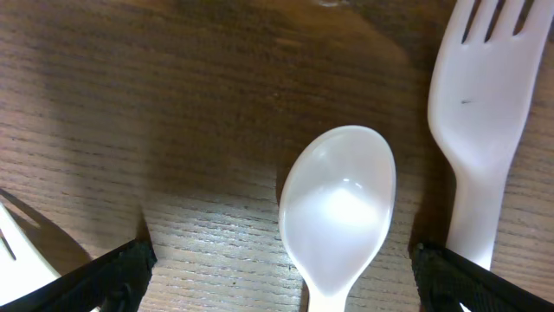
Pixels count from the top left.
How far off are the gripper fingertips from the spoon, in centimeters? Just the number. 3.3
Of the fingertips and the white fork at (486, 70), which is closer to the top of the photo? the white fork at (486, 70)
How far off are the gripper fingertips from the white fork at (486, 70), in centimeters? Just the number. 8.0
